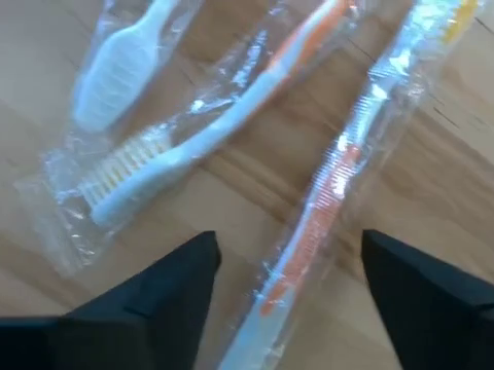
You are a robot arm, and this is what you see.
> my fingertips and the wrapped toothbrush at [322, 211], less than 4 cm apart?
yes
